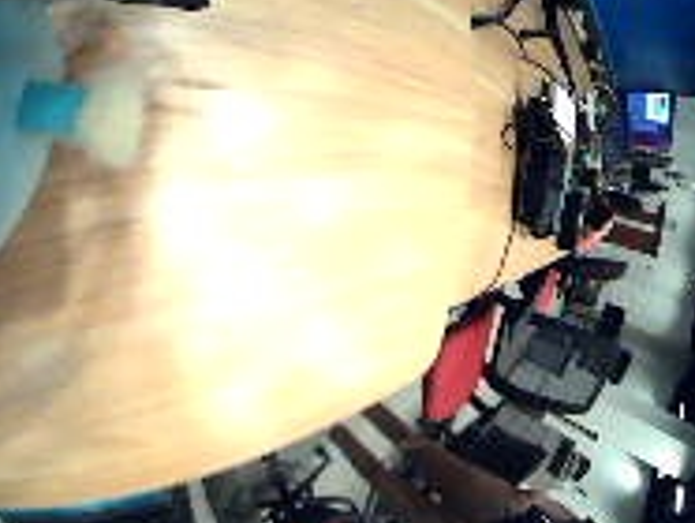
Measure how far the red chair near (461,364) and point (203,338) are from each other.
1.050 metres.
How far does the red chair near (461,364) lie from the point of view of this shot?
0.981 metres.
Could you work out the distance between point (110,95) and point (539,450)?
2.507 metres.
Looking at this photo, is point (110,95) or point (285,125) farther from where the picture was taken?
Point (285,125).
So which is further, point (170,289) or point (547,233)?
Point (547,233).
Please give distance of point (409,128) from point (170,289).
0.167 metres.
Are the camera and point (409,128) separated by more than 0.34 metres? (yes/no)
No.
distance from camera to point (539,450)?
1.515 metres.
